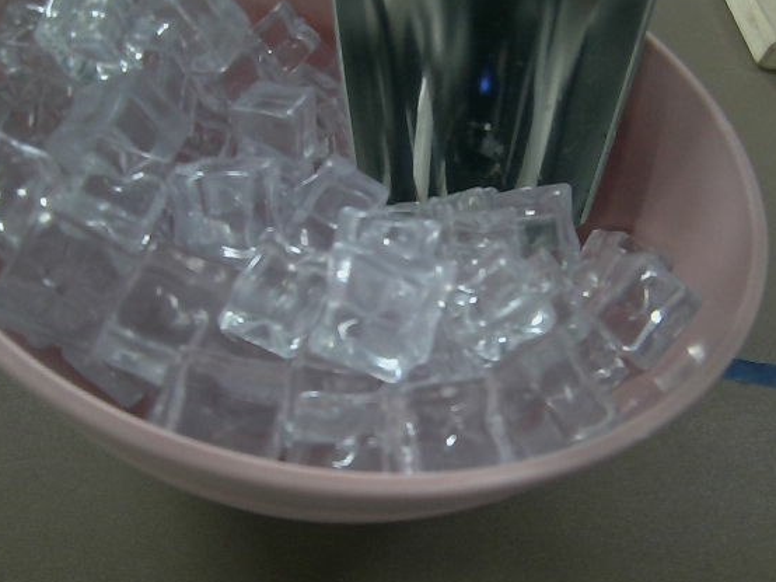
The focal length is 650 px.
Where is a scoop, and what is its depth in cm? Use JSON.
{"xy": [500, 69], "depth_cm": 19.9}
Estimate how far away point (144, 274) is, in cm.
15.6
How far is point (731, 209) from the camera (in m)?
0.19
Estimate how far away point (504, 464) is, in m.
0.12
